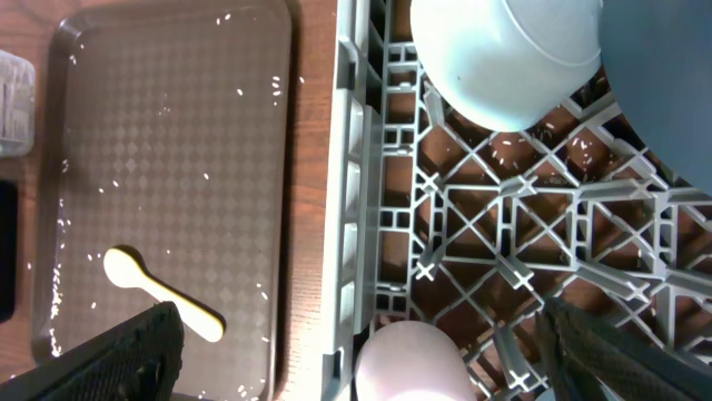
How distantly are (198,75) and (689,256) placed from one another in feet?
1.411

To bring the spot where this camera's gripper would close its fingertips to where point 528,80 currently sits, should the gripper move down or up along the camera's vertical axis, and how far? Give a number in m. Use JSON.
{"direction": "up", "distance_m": 0.096}

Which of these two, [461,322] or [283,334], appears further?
[283,334]

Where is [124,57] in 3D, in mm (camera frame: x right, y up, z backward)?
(-248, 154, -389)

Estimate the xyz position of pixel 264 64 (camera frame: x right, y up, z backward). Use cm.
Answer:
(-8.3, 12.7, -34.1)

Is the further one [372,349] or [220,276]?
[220,276]

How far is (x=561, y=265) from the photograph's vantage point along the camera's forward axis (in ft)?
0.835

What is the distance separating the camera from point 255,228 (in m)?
0.338

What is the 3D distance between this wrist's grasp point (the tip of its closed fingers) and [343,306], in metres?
0.139

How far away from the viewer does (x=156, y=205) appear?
0.370 m

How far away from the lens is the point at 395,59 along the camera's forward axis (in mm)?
293

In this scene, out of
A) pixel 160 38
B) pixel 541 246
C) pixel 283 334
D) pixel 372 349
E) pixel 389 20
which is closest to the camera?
pixel 372 349

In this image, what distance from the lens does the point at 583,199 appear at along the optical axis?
0.249 metres

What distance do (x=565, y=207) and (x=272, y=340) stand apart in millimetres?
267

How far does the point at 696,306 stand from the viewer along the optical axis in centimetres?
24.0

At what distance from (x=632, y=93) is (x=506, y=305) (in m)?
0.164

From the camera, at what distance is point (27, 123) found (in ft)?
1.364

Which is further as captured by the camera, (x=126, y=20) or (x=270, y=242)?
(x=126, y=20)

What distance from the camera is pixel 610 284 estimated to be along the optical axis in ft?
0.748

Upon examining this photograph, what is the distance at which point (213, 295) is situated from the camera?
1.142 feet

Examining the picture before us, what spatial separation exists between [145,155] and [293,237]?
7.41 inches

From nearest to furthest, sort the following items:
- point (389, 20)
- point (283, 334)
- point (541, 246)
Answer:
point (541, 246) < point (389, 20) < point (283, 334)

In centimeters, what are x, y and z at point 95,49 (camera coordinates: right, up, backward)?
(-28.8, 16.7, -40.1)

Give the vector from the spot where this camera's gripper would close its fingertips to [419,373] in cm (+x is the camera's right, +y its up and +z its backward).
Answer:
(3.5, -5.4, -8.8)

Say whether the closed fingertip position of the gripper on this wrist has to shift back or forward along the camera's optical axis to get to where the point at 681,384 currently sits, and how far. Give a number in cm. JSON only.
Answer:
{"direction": "back", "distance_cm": 4.0}

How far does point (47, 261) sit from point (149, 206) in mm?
156

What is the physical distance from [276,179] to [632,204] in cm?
27.8
